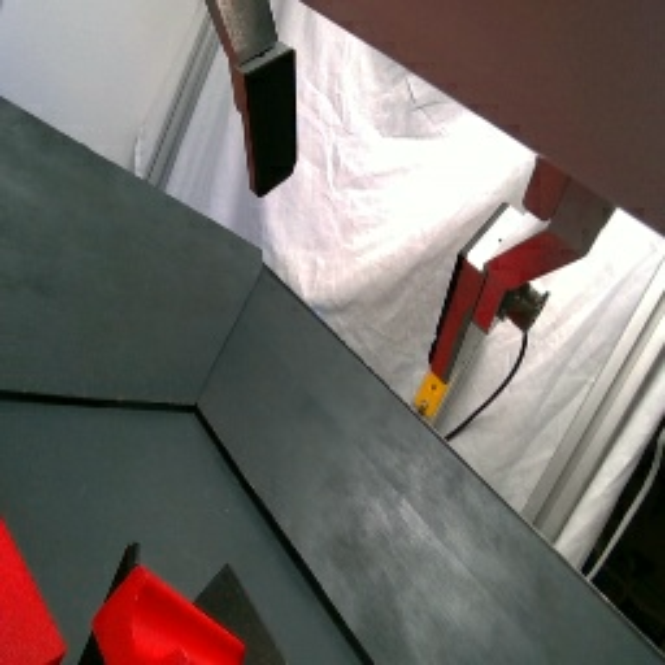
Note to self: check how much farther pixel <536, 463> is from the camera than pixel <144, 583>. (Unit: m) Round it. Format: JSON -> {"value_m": 0.37}
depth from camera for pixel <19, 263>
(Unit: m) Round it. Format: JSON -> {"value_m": 0.37}
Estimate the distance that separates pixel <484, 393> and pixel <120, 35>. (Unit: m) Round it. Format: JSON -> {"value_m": 0.93}
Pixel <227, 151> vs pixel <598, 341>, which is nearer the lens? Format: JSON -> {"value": "pixel <598, 341>"}
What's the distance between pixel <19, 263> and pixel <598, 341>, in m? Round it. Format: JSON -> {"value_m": 0.64}
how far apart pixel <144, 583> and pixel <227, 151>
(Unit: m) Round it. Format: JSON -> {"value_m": 0.80}
